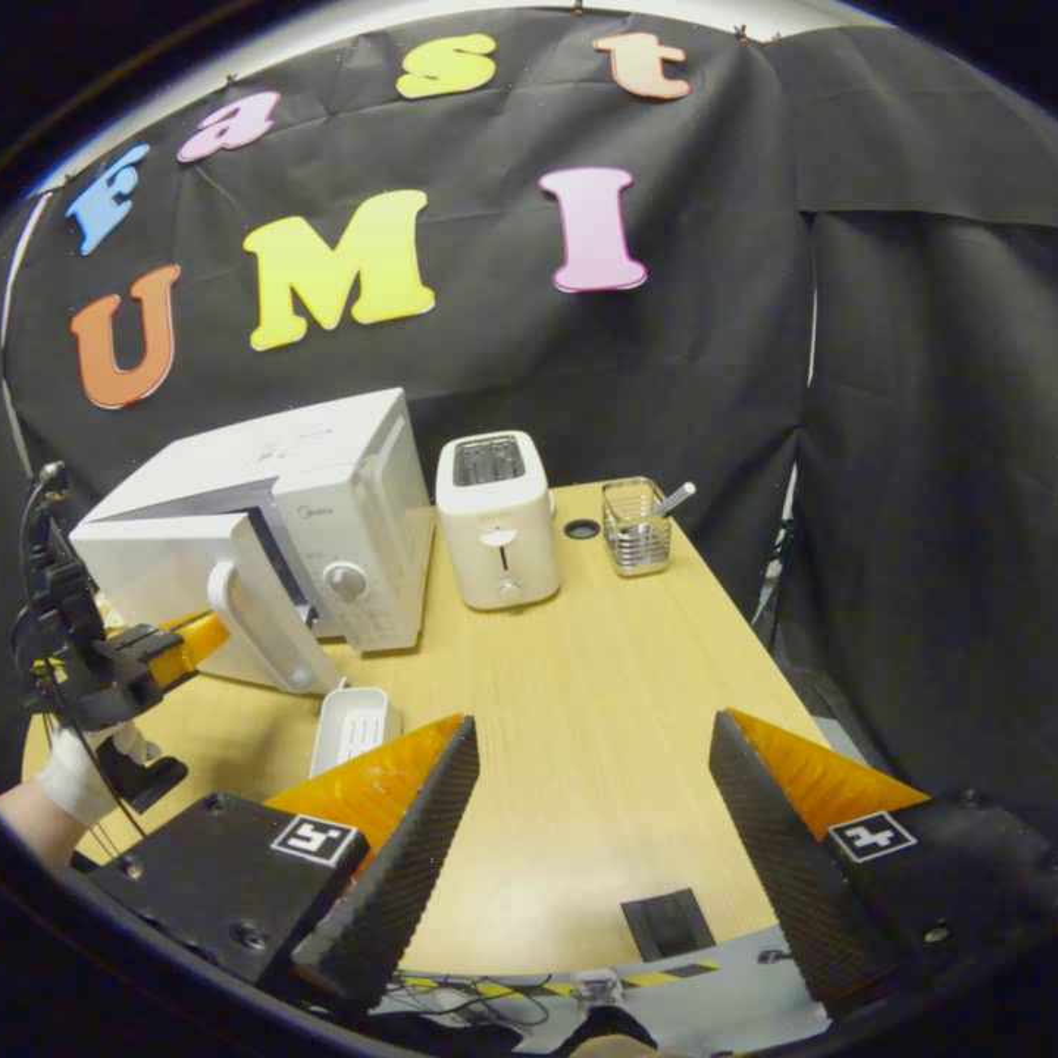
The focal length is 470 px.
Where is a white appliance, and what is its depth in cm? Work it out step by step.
Position in the image: (488, 479)
Edge pixels: (443, 530), (552, 510)
Size in pixels = sqrt((552 - 443)**2 + (530 - 510)**2) = 111 px
Physical size ~ 12.1 cm
Depth = focal length * physical size / size in pixels = 470 * 12.1 / 111 = 51.2 cm
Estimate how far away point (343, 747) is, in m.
0.369
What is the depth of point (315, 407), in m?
0.561
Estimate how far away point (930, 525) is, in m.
0.603
